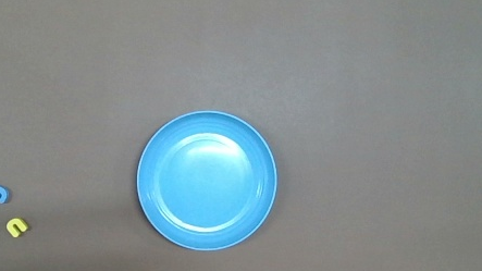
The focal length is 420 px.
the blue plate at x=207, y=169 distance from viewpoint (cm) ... 61.1
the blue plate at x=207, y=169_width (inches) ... 7.8
